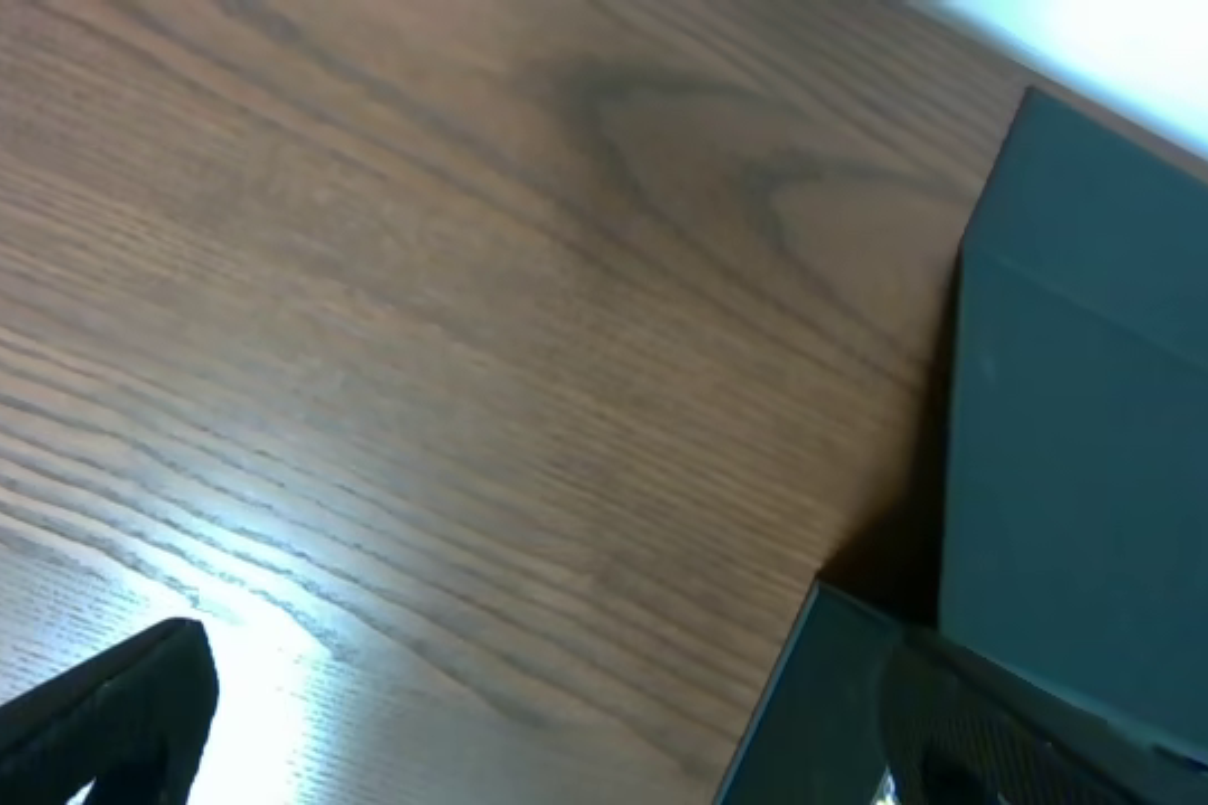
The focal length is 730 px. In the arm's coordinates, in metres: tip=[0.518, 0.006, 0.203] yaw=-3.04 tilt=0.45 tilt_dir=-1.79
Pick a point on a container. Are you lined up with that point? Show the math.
Container: pixel (1092, 425)
Going straight down, the gripper lands at: (461, 469)
Gap right in the picture ≈ 0.267 m
Gap up in the picture ≈ 0.019 m
Picture right, in the arm's axes = (cos(yaw), sin(yaw)) = (cos(-3.04), sin(-3.04)) = (-0.995, -0.101)
Picture up, in the arm's axes = (-sin(yaw), cos(yaw)) = (0.101, -0.995)
Move = gap right × picture right + gap up × picture up = 0.267 × (-0.995, -0.101) + 0.019 × (0.101, -0.995) = (-0.264, -0.046) m
Target = tip + move = (0.518, 0.006) + (-0.264, -0.046) = (0.254, -0.040) m
Distance to move = √((-0.264)² + (-0.046)²) = 0.268 m
Lined up (within 0.02 m)? 0.268 ≥ 0.02, so no
